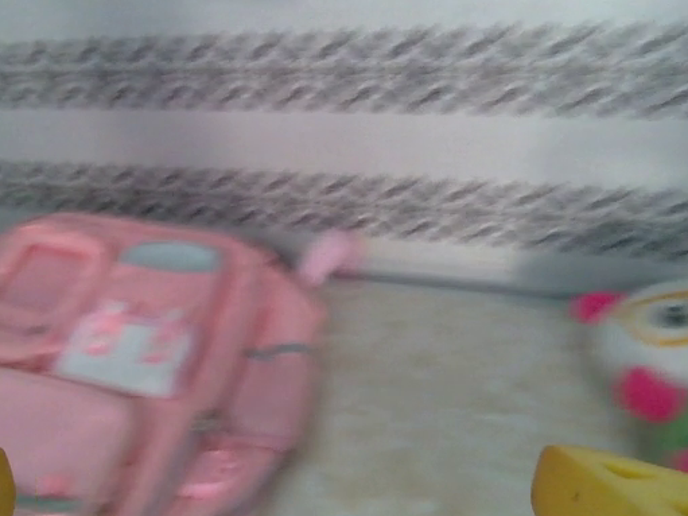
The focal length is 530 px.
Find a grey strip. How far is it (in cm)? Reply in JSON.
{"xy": [587, 70], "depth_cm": 40.3}
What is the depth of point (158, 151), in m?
0.562
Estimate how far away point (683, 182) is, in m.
0.436
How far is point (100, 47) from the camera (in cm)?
50.4
